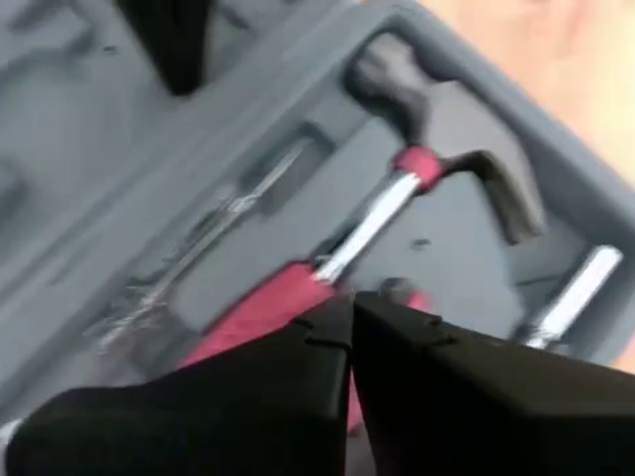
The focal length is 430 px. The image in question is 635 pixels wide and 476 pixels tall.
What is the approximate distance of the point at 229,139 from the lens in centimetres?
13.5

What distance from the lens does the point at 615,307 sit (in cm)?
14.1

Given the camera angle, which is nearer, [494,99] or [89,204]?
[89,204]

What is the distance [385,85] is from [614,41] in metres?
0.09

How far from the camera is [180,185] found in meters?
0.13

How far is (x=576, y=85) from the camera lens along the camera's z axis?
0.16m

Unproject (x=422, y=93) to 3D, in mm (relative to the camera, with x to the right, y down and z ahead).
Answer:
(36, -49, 147)

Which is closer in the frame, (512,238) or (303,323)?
(303,323)

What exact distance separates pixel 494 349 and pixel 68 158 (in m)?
0.13

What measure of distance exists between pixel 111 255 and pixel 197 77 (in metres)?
0.06

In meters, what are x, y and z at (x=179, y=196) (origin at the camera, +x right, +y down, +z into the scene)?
(-0.042, -0.013, 0.129)

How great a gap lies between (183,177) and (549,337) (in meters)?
0.12

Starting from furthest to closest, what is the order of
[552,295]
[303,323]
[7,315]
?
1. [552,295]
2. [7,315]
3. [303,323]

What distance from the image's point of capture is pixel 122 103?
5.38 inches

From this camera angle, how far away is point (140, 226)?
125mm

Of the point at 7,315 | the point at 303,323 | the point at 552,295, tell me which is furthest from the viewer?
the point at 552,295

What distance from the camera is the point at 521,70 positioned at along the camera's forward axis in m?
0.16

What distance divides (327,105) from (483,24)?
0.220 ft

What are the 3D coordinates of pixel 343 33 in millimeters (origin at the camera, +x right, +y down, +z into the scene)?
(9, -71, 149)

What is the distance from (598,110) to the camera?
158 mm

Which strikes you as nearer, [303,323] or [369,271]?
[303,323]

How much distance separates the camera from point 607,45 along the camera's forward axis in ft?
0.54
